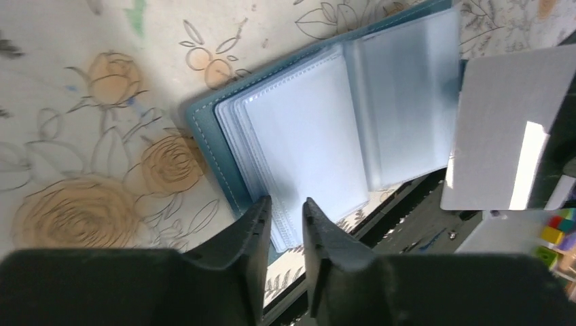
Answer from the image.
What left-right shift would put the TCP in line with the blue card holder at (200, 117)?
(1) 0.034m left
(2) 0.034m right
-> 1
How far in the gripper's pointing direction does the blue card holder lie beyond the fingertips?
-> 0.010m
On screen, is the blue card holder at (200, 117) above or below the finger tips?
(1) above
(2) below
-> 1
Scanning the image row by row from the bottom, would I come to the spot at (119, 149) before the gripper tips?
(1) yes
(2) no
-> 2
